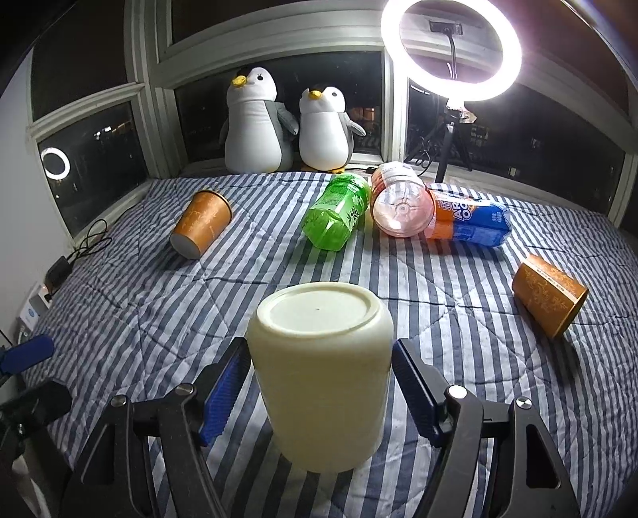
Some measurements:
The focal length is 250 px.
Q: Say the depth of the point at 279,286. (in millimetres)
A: Approximately 273 millimetres.
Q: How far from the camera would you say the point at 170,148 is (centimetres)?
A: It's roughly 65.0 centimetres from the lens.
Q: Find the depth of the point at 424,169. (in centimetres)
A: 52.2 centimetres, roughly.
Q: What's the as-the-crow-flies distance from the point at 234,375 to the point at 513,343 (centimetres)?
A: ~25.7 centimetres
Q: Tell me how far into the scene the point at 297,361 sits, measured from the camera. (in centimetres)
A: I'd say 9.3 centimetres.
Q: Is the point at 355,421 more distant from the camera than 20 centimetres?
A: no
